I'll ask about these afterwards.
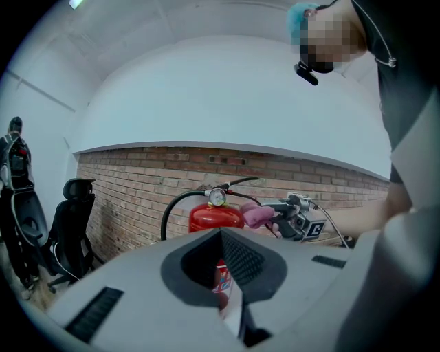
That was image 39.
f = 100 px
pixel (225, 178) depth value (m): 0.624
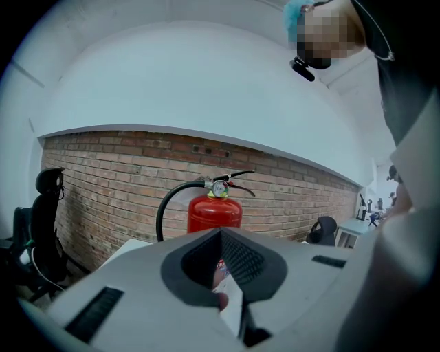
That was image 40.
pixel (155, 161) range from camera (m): 0.564
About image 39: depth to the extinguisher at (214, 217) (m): 0.196
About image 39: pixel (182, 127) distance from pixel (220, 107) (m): 0.234
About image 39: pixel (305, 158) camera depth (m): 0.521
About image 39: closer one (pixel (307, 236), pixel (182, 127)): pixel (307, 236)
